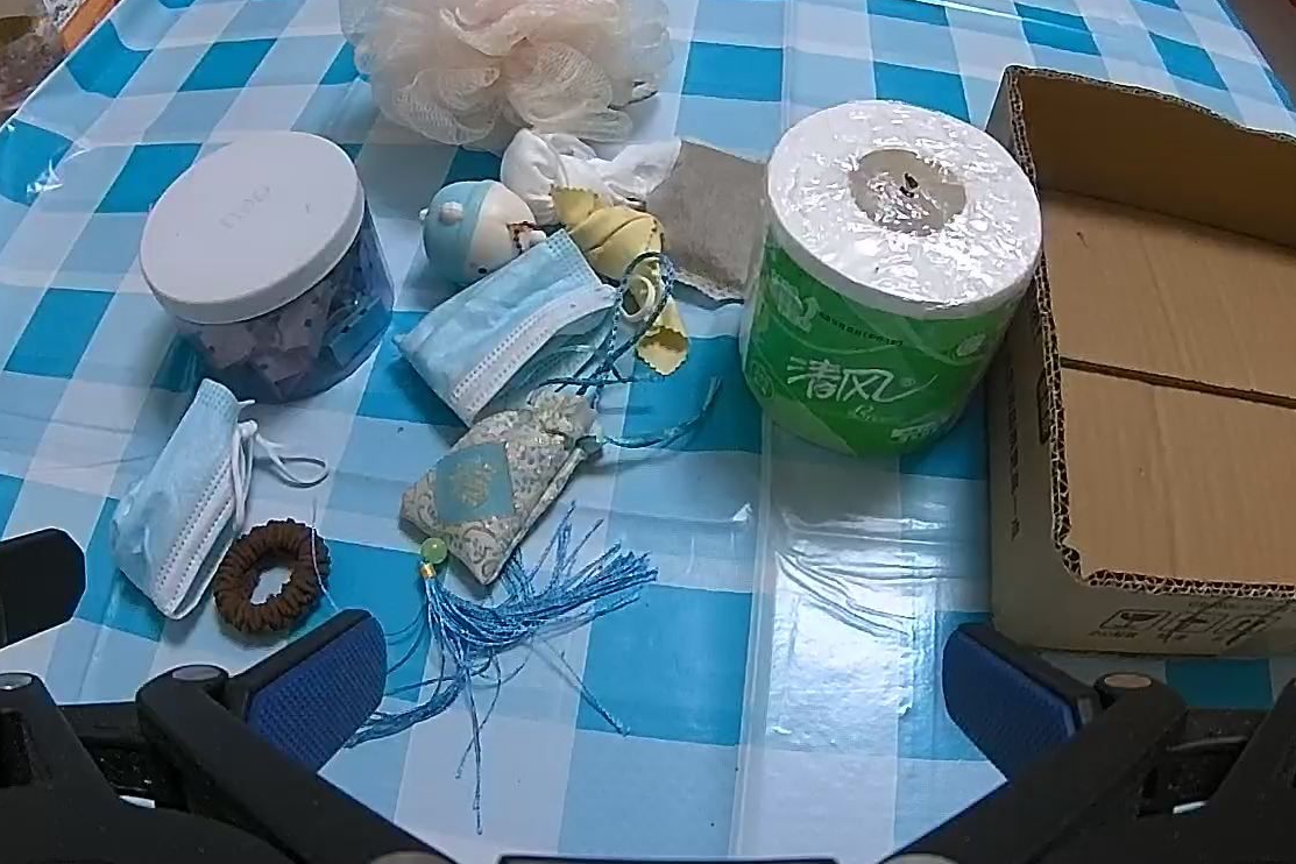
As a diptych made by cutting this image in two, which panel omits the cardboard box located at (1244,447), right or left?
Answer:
Left.
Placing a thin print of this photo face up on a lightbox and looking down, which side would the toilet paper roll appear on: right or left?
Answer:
Right.
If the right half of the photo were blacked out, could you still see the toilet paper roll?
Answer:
No.
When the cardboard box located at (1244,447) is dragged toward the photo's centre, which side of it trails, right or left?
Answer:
Right.
